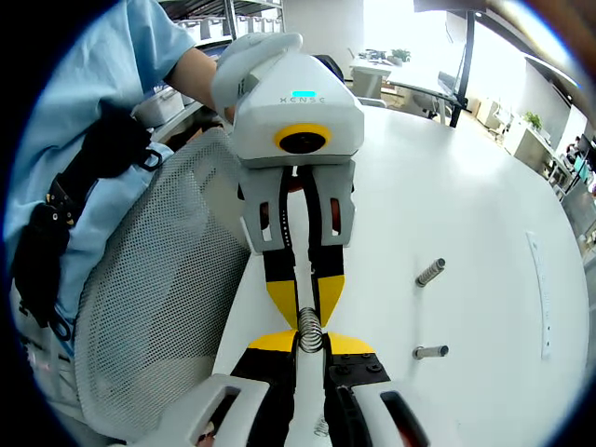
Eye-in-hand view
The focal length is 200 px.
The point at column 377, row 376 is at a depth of 59 millimetres.
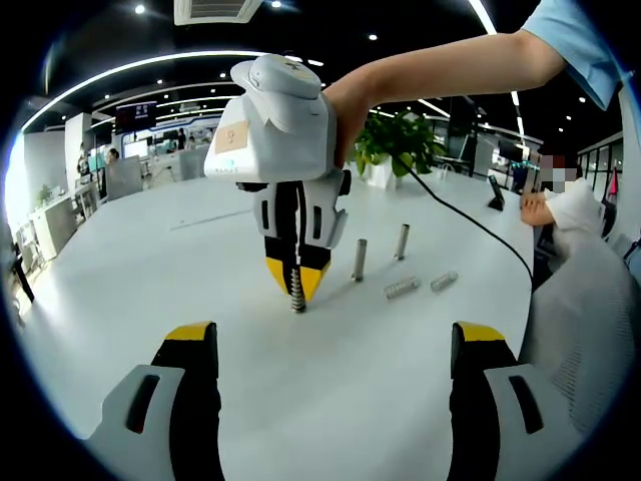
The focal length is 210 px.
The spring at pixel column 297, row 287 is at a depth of 207 millimetres.
